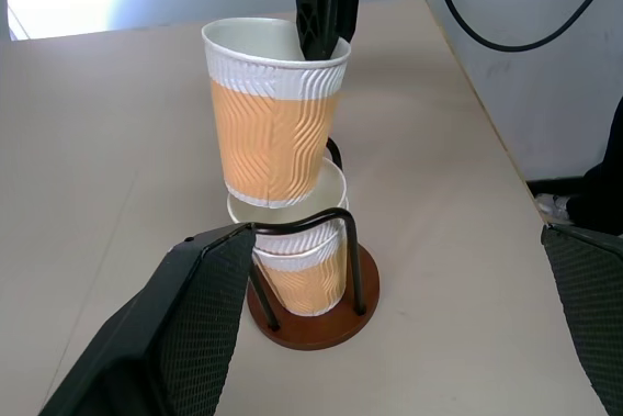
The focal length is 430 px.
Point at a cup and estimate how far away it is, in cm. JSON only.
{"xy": [274, 98], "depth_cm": 19.6}
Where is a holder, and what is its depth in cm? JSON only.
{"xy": [291, 330], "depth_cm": 30.2}
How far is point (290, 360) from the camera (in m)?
0.30
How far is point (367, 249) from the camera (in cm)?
36.1
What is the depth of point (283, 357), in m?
0.30
